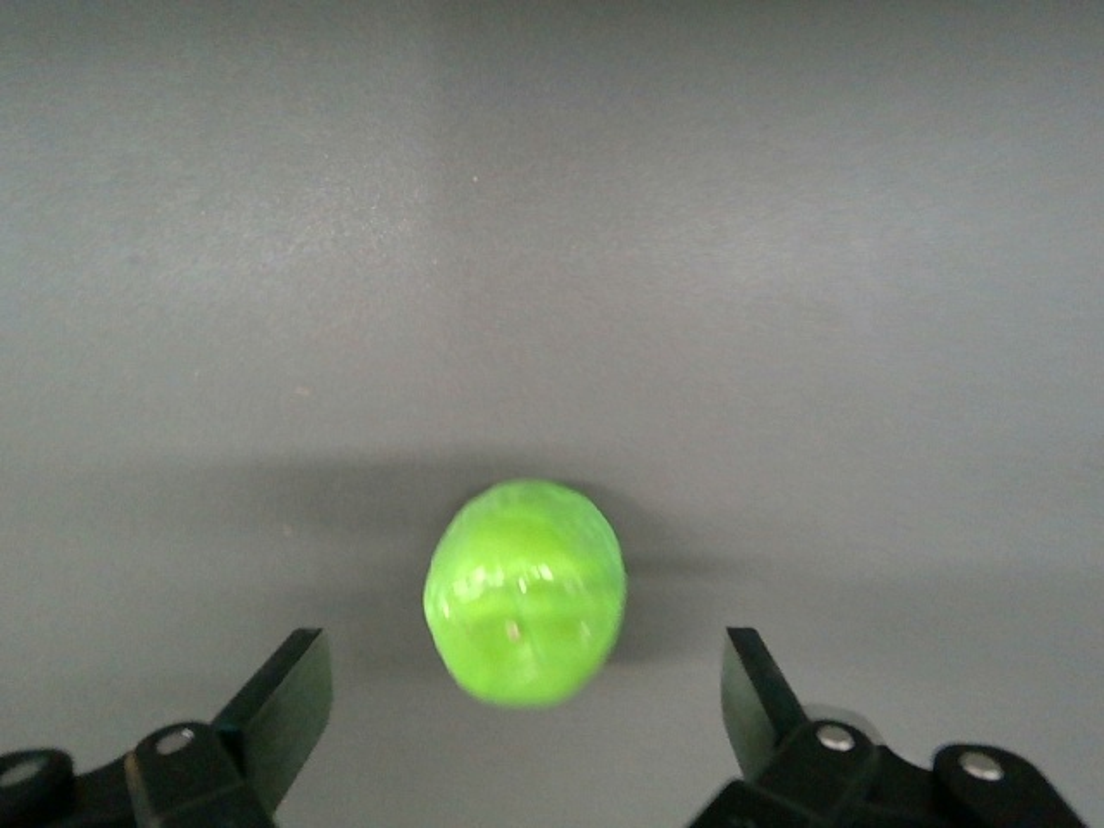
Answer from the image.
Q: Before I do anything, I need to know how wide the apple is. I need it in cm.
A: 6.5 centimetres
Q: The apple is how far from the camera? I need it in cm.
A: 20.0 centimetres
